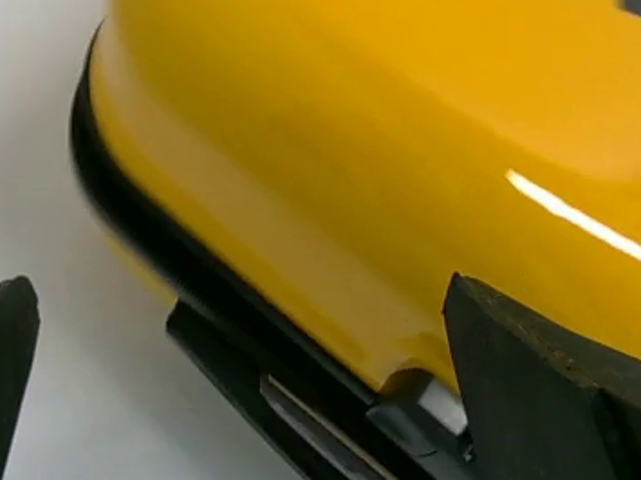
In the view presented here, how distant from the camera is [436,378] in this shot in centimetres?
20.8

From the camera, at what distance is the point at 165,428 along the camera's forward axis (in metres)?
0.36

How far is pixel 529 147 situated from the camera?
17.9 centimetres

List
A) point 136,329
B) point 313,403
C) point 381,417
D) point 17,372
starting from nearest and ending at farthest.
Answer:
point 17,372 → point 381,417 → point 313,403 → point 136,329

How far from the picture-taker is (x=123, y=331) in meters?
0.37

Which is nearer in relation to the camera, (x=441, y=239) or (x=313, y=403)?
(x=441, y=239)

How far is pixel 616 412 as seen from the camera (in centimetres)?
8.2

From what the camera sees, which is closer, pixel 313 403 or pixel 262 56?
pixel 262 56

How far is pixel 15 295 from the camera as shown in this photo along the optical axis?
0.14m

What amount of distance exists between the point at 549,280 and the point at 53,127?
0.30 m

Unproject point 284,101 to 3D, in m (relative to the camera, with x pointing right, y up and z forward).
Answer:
(-0.010, 0.036, 0.184)

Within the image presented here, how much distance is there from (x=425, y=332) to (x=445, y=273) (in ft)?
0.07

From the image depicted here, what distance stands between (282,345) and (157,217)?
2.55 inches

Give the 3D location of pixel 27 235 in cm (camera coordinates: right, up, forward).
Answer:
(-15.6, 0.2, 36.8)

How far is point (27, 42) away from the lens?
0.40 m

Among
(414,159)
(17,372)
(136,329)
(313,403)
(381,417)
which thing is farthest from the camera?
(136,329)

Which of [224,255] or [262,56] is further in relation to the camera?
[224,255]

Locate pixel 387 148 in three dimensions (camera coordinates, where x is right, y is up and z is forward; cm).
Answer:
(1.7, 2.3, 18.0)

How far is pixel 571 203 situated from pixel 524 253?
0.055 ft

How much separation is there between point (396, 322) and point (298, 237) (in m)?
0.04

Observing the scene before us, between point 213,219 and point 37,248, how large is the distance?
0.585ft

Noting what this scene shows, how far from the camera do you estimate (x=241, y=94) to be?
0.615ft

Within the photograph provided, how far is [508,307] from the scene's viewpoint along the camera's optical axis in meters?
0.12
